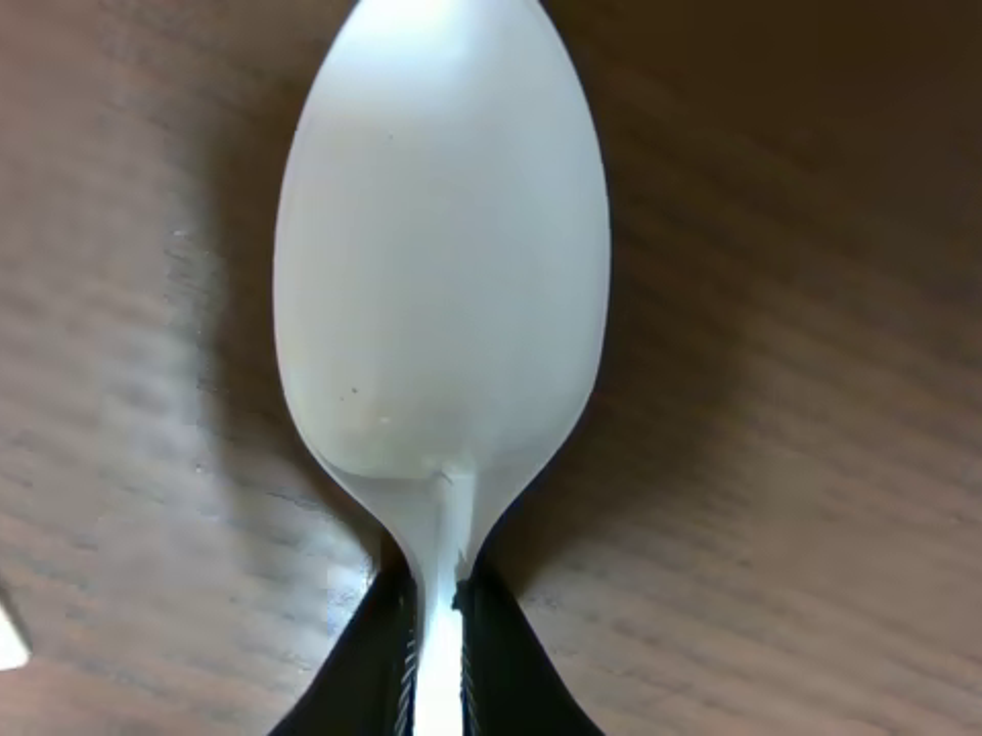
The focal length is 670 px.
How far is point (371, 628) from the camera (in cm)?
7.2
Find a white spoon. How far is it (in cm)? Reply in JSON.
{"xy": [440, 232], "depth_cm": 7.0}
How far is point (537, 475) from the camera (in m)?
0.086
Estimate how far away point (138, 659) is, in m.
0.102
